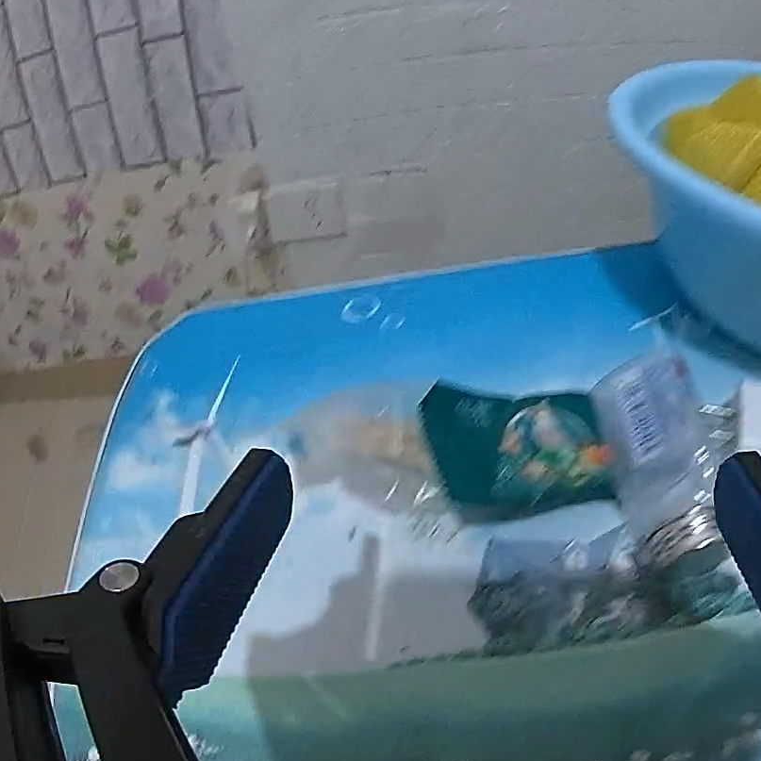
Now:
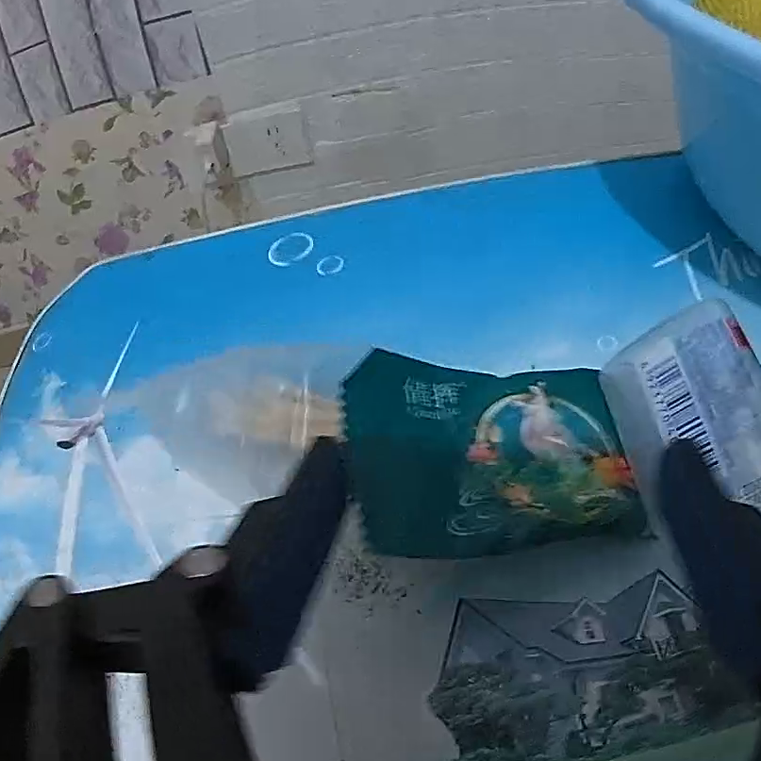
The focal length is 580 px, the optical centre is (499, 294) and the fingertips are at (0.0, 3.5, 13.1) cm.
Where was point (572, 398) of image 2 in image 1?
[568, 409]
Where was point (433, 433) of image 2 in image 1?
[477, 435]
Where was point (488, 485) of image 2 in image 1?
[513, 466]
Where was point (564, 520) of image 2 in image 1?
[562, 487]
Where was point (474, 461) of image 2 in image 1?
[503, 452]
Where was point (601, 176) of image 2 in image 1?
[595, 261]
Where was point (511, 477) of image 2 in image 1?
[528, 461]
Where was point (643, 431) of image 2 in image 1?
[617, 431]
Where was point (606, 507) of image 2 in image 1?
[589, 478]
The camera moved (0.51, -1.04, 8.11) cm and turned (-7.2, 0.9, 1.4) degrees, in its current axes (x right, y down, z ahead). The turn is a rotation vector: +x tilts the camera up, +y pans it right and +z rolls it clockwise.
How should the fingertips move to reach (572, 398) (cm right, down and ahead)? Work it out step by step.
In image 1: (568, 409)
Lens distortion: small
Without the rotation = (568, 409) rotated by (7.2, -0.9, -1.4) degrees = (560, 333)
Disparity in y = 333 − 398 = -65 px
Pixels from centre = 333 − 294 = 39 px
Depth = (focal length × move down − pixels from centre × move ahead) / disparity = (580 × (-1.04) − 39 × 8.11) / (-65) = (-603.2 − 316.29) / (-65) = -919.49 / (-65) = 14.1 cm
Right of the camera = (x − centre x) × depth / focal length = (572 − 499) × 14.1 / 580 = 1.8 cm
Down from the camera = (y − centre y) × depth / focal length = (398 − 294) × 14.1 / 580 = 2.5 cm
From the fingertips = (right, down, depth) − fingertips = (1.8, 2.5, 14.1) − (0.0, 3.5, 13.1) = (1.8, -1.0, 1.0) cm
If I closed now, would that point be between the fingertips? maybe
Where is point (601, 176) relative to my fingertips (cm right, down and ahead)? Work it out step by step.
In image 1: (595, 261)
Lens distortion: small
Without the rotation = (595, 261) rotated by (7.2, -0.9, -1.4) degrees = (585, 185)
Disparity in x = 585 − 601 = -16 px
Pixels from centre = 585 − 499 = 86 px
Depth = (focal length × move right − pixels from centre × move ahead) / disparity = (580 × 0.51 − 86 × 8.11) / (-16) = (295.8 − 697.46) / (-16) = -401.66 / (-16) = 25.1 cm
Right of the camera = (x − centre x) × depth / focal length = (601 − 499) × 25.1 / 580 = 4.4 cm
Down from the camera = (y − centre y) × depth / focal length = (176 − 294) × 25.1 / 580 = -5.1 cm
From the fingertips = (right, down, depth) − fingertips = (4.4, -5.1, 25.1) − (0.0, 3.5, 13.1) = (4.4, -8.6, 12.0) cm
If I closed now, would that point be between the fingertips? no
